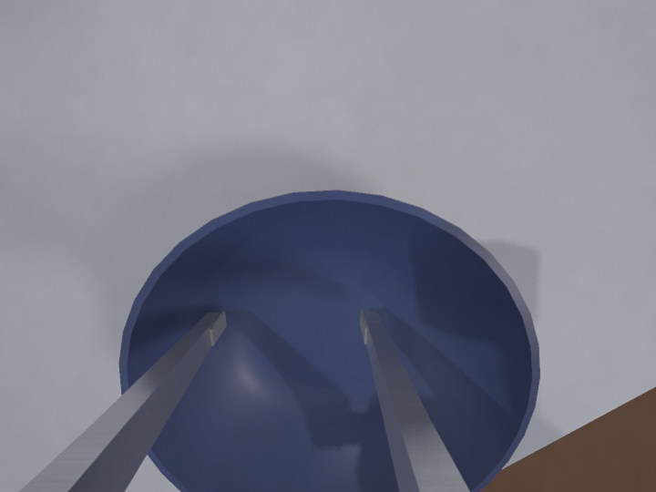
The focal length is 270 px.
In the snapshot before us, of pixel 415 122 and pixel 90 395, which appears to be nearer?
pixel 415 122

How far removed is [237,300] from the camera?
135mm

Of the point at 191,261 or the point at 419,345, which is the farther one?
the point at 419,345

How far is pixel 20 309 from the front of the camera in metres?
0.15

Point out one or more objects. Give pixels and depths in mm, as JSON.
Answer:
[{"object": "bowl", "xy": [312, 353], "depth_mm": 151}]

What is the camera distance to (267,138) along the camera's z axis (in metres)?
0.13

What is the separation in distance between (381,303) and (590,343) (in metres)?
0.12

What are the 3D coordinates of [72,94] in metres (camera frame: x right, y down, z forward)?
(-0.115, -0.068, 0.123)

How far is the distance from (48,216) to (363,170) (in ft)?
0.52

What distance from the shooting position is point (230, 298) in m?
0.13

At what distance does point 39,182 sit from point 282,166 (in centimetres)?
11.9

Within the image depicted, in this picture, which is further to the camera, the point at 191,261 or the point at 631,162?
the point at 631,162

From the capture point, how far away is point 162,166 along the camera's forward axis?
130 millimetres

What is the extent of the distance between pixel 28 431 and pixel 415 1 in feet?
1.04

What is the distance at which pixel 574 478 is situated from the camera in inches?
45.94

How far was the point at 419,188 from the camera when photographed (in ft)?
0.43

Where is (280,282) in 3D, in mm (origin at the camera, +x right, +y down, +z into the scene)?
(-25, 19, 140)

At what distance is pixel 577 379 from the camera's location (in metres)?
0.16
